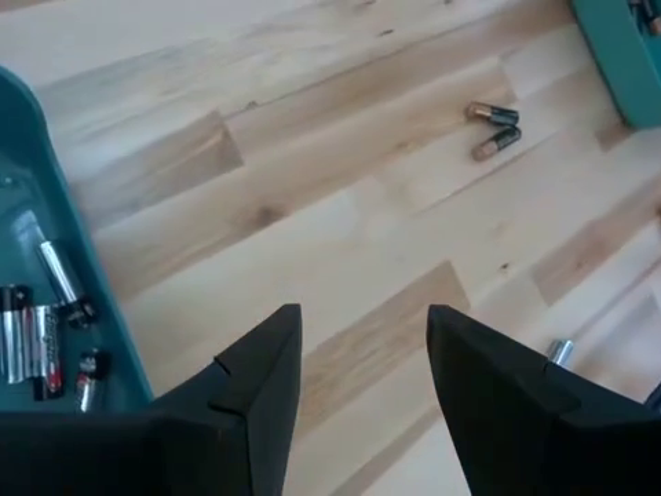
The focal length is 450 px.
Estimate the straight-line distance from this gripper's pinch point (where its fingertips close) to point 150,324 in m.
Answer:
0.20

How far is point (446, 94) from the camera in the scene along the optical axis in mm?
374

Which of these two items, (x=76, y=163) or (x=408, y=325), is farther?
(x=408, y=325)

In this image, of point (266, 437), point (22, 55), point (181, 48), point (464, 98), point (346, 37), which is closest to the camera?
point (266, 437)

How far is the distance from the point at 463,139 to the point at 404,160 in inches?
2.54

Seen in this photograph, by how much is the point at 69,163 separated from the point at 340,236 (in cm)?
17.7

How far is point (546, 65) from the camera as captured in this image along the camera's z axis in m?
0.43

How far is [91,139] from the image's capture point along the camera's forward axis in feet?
0.85

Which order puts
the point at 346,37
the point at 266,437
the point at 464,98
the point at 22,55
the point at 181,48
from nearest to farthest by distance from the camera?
the point at 266,437 → the point at 22,55 → the point at 181,48 → the point at 346,37 → the point at 464,98

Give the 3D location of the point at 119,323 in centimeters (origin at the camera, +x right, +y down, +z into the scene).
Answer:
(-10.2, 3.6, 21.2)

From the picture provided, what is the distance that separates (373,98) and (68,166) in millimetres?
217

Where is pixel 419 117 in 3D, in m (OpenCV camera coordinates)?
(0.071, -0.104, 0.360)

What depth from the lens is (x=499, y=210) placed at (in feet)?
1.27

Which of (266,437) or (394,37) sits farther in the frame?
(394,37)

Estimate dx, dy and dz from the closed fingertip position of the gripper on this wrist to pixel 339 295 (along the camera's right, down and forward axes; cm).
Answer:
(-0.2, 1.4, 20.9)

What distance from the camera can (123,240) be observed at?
263 millimetres

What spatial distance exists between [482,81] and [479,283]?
0.17 m

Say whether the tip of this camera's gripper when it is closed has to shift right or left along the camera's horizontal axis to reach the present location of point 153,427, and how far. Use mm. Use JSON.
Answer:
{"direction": "left", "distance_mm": 22}

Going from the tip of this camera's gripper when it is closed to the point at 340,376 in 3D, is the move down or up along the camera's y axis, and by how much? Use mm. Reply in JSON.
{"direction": "down", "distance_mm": 70}

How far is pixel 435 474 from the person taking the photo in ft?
1.11

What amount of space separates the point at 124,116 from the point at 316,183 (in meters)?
0.13

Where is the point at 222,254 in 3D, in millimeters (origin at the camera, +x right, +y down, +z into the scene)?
(-70, 4, 287)

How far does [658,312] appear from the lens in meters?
0.47

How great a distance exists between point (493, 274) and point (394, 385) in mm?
129

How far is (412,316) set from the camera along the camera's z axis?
342mm

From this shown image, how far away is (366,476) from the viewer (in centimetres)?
31.5
